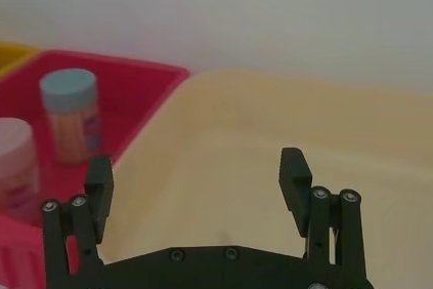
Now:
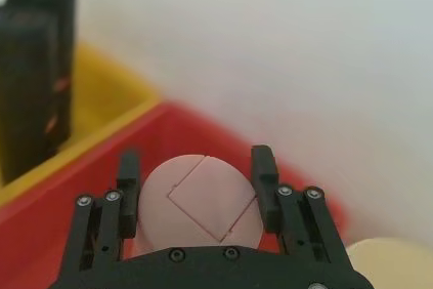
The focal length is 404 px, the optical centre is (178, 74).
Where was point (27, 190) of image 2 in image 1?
out of view
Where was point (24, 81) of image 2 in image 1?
out of view
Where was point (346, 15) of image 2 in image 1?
out of view
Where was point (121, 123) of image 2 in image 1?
[9, 68]
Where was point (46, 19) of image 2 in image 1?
out of view
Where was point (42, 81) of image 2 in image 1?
out of view
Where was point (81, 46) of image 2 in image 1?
out of view
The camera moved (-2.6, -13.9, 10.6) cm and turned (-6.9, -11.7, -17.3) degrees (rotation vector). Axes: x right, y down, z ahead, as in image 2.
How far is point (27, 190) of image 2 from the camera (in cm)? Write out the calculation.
Same point in image 1: out of view, so can't triangulate
Depth ≈ 27.0 cm
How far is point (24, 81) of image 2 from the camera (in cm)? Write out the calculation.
Same point in image 1: out of view, so can't triangulate
Depth ≈ 27.5 cm
